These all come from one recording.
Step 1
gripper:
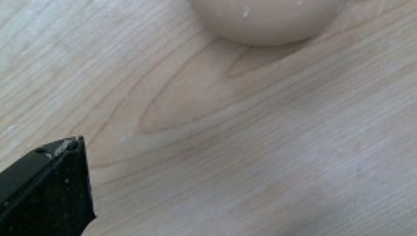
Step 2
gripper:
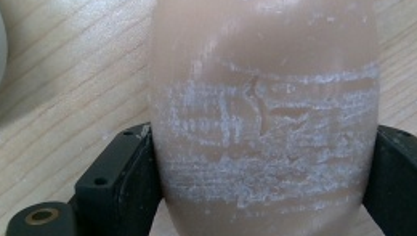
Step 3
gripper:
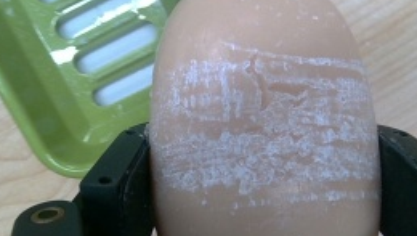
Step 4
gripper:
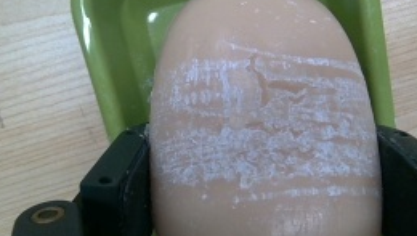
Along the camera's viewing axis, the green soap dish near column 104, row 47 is 4.5 inches out.
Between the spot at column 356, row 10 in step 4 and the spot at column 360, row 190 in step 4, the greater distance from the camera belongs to the spot at column 356, row 10 in step 4.
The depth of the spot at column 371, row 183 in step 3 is 3.1 inches.
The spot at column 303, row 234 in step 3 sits 2.9 inches from the camera.
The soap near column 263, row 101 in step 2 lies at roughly 2.8 inches from the camera.
